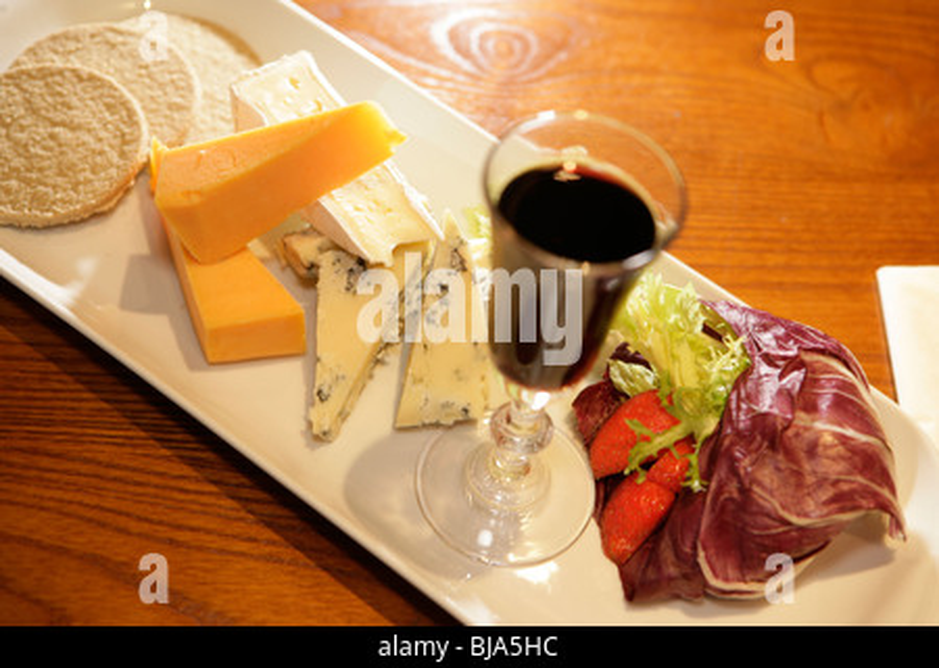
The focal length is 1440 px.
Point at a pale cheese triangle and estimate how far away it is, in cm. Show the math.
Location: (449, 343)
Edge pixels: (439, 422), (451, 216)
Size in the image = sqrt((451 - 439)^2 + (422 - 216)^2) = 206 px
Real size ≈ 7.7 cm
Depth = focal length * real size / size in the image = 1440 * 7.7 / 206 = 53.8 cm
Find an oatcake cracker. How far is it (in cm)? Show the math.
Location: (130, 72)
Edge pixels: (51, 34), (195, 105)
Size in the image = sqrt((195 - 51)^2 + (105 - 34)^2) = 161 px
Real size ≈ 6.7 cm
Depth = focal length * real size / size in the image = 1440 * 6.7 / 161 = 59.9 cm
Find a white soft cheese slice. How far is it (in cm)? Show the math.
Location: (353, 203)
Edge pixels: (259, 67), (401, 243)
Size in the image = sqrt((401 - 259)^2 + (243 - 67)^2) = 226 px
Real size ≈ 8.7 cm
Depth = focal length * real size / size in the image = 1440 * 8.7 / 226 = 55.4 cm
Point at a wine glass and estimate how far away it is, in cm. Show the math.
Location: (549, 324)
Edge pixels: (487, 562), (599, 115)
Size in the image = sqrt((599 - 487)^2 + (562 - 115)^2) = 461 px
Real size ≈ 14.6 cm
Depth = focal length * real size / size in the image = 1440 * 14.6 / 461 = 45.6 cm
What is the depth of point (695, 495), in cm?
48.5
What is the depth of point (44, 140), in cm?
56.6
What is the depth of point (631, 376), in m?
0.521
